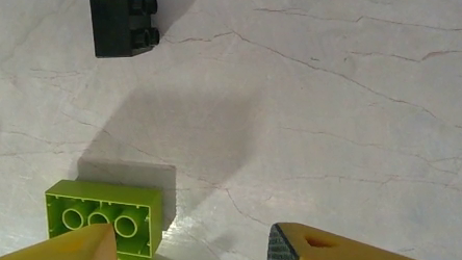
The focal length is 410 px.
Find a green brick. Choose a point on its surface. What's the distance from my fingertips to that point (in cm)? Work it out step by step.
Where the fingertips would meet: pixel (193, 245), depth ≈ 9.3 cm
Green brick: pixel (77, 204), depth ≈ 23.2 cm
Ahead = object depth − fingertip depth = 23.2 − 9.3 = 13.9 cm
Right of the fingertips ≈ -6.3 cm
Down from the fingertips ≈ 2.9 cm
Distance = √(ahead² + right² + down²) = √(13.9² + (-6.3)² + 2.9²) = 15.5 cm
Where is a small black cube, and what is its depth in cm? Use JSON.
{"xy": [123, 30], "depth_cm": 19.0}
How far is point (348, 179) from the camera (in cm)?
21.0
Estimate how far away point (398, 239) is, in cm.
21.0
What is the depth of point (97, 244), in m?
0.078
